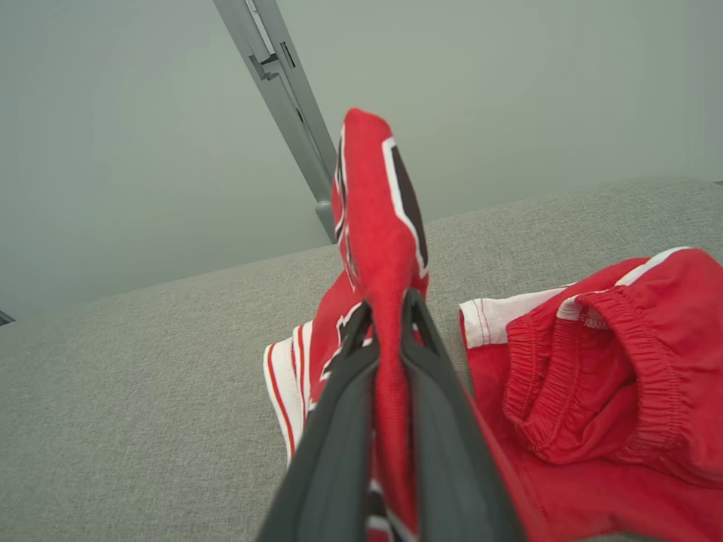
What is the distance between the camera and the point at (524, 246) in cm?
31.5
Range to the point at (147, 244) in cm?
72.6
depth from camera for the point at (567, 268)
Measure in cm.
28.4
